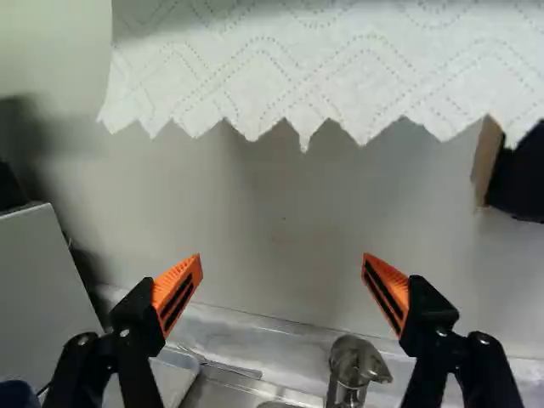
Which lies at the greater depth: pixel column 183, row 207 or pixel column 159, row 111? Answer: pixel column 183, row 207
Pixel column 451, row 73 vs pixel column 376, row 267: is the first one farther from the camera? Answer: nope
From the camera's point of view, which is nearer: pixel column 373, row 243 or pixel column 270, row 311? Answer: pixel column 373, row 243
